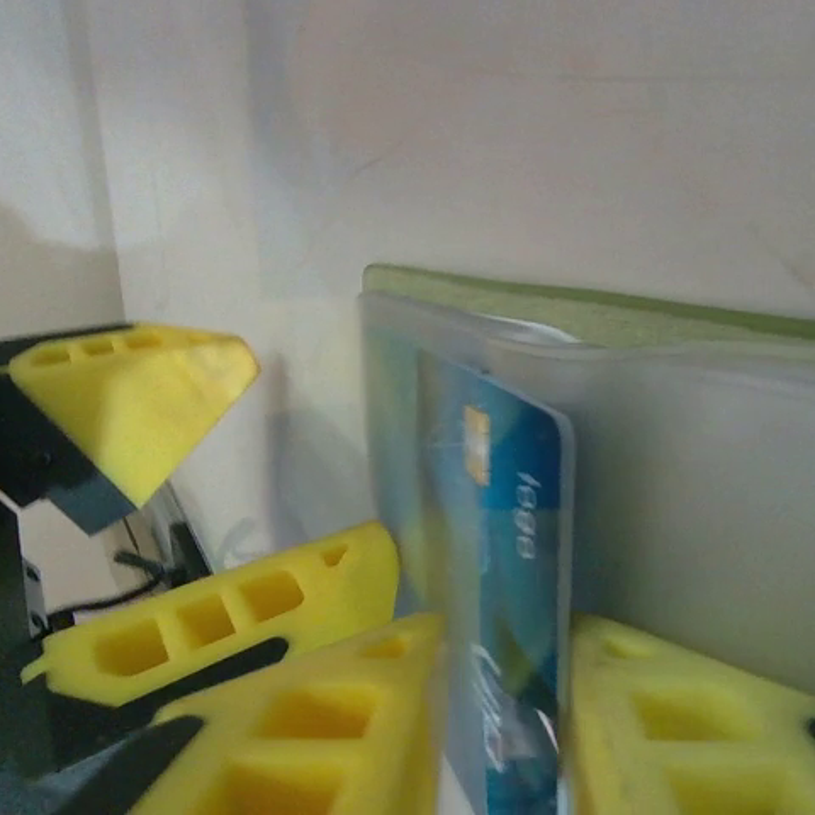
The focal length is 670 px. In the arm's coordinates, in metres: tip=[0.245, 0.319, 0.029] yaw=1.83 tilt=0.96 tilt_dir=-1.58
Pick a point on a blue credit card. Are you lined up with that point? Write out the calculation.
Blue credit card: at (511, 511)
Going straight down, the gripper lands at: (508, 646)
Gap right in the image ≈ -0.001 m
Gap up in the image ≈ 0.020 m
Image right, in the arm's axes = (cos(yaw), sin(yaw)) = (cos(1.83), sin(1.83)) = (-0.256, 0.967)
Image up, in the arm's axes = (-sin(yaw), cos(yaw)) = (-0.967, -0.256)
Move = gap right × image right + gap up × image up = -0.001 × (-0.256, 0.967) + 0.020 × (-0.967, -0.256) = (-0.019, -0.006) m
Target = tip + move = (0.245, 0.319) + (-0.019, -0.006) = (0.226, 0.313) m
Length of the move = √((-0.019)² + (-0.006)²) = 0.01992 m
Lined up (within 0.02 m)? 0.01992 < 0.02, so yes
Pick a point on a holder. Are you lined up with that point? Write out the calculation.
Holder: at (724, 313)
Going straight down, the gripper lands at: (508, 646)
Gap right in the image ≈ 0.018 m
Gap up in the image ≈ 0.047 m
Image right, in the arm's axes = (cos(yaw), sin(yaw)) = (cos(1.83), sin(1.83)) = (-0.256, 0.967)
Image up, in the arm's axes = (-sin(yaw), cos(yaw)) = (-0.967, -0.256)
Move = gap right × image right + gap up × image up = 0.018 × (-0.256, 0.967) + 0.047 × (-0.967, -0.256) = (-0.050, 0.005) m
Target = tip + move = (0.245, 0.319) + (-0.050, 0.005) = (0.195, 0.324) m
Length of the move = √((-0.050)² + 0.005²) = 0.050 m
Lined up (within 0.02 m)? 0.050 ≥ 0.02, so no
